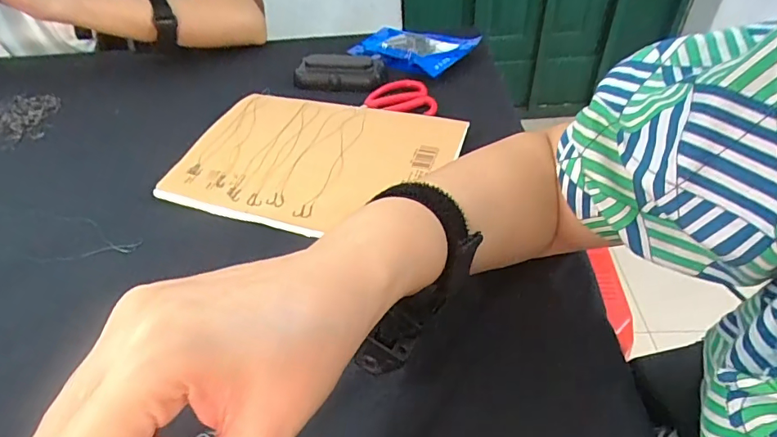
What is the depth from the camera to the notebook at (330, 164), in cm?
46.8
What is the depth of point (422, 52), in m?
0.612
